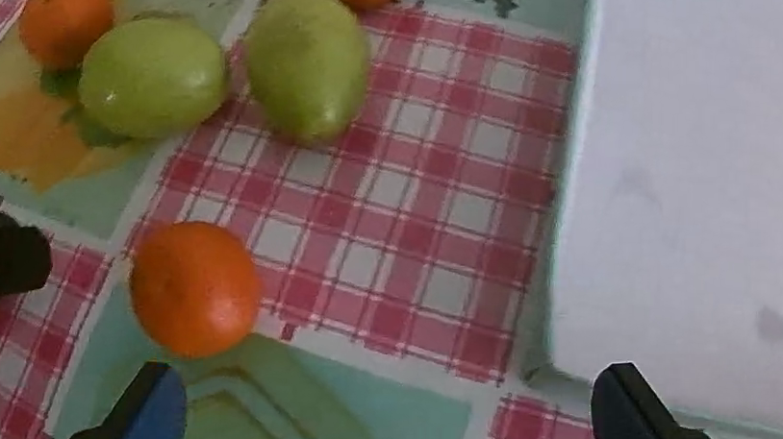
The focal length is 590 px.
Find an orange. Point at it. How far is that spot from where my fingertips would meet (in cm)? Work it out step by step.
Where the fingertips would meet: at (389, 374), depth ≈ 12.9 cm
Orange: at (192, 274), depth ≈ 13.9 cm
Forward = object depth − fingertip depth = 13.9 − 12.9 = 1.0 cm
Right of the fingertips ≈ -4.8 cm
Down from the fingertips ≈ -2.1 cm
Straight-line distance = √(forward² + right² + down²) = √(1.0² + (-4.8)² + (-2.1)²) = 5.3 cm
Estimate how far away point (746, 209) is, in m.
0.166
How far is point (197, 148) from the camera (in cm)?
18.8
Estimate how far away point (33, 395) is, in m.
0.152
